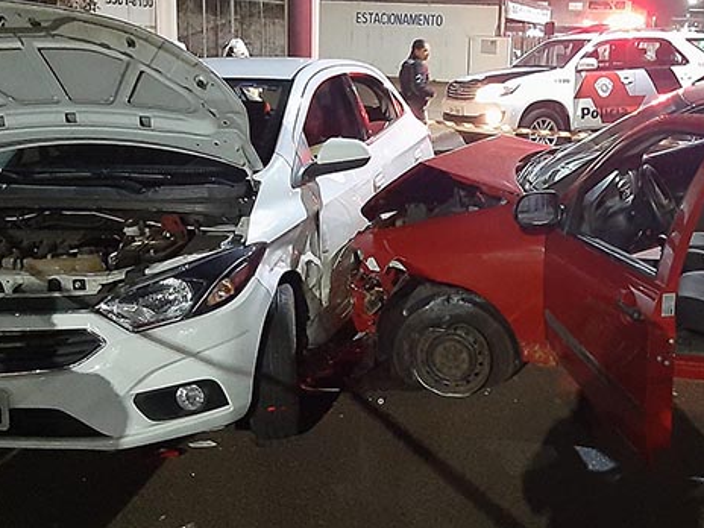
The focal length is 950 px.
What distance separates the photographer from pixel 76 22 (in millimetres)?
3733

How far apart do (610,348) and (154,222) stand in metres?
2.15

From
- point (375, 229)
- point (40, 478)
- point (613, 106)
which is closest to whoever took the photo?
point (40, 478)

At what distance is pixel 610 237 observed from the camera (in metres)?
4.92

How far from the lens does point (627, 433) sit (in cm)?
361

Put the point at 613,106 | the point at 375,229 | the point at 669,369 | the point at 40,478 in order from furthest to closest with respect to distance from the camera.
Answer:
the point at 613,106 → the point at 375,229 → the point at 40,478 → the point at 669,369

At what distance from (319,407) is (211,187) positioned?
4.06 ft

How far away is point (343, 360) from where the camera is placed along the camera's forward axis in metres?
5.41

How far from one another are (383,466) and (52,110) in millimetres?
2171

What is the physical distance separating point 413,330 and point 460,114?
10544 mm

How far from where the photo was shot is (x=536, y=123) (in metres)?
14.5

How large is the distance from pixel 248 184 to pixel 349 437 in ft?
4.13

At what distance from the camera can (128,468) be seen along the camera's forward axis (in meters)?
4.27

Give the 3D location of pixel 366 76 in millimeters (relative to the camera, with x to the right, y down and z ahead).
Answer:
(105, -1331, 6763)

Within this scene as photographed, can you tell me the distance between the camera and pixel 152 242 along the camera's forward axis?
4.33 metres

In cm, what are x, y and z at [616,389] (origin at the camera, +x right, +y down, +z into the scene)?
(105, 50, 370)

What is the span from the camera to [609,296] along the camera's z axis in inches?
149

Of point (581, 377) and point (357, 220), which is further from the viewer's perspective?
point (357, 220)

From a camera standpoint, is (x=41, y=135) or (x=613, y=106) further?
(x=613, y=106)

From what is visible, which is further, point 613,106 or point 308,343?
point 613,106

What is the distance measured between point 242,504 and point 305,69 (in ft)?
9.27

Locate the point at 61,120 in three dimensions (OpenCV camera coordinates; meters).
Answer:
(-1.31, -0.65, 4.46)

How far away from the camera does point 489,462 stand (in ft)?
13.8
